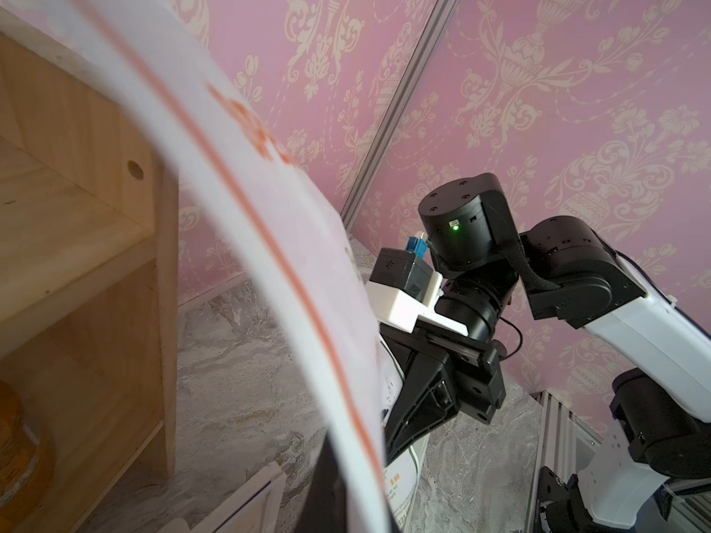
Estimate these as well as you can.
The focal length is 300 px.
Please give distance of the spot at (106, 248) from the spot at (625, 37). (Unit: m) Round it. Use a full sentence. Taking depth into account, the spot at (106, 248) and the spot at (625, 37) are 0.79 m apart.
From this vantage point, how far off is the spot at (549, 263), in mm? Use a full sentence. The distance between the lens and the spot at (549, 263) is 257 mm.
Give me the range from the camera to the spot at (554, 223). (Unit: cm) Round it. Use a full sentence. Measured from the camera, the spot at (554, 223) is 29 cm away.
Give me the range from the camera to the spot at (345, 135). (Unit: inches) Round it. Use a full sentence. Seen from the camera, the spot at (345, 135) lies at a depth of 27 in.
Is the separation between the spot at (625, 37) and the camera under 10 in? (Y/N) N
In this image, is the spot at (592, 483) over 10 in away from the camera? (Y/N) Y
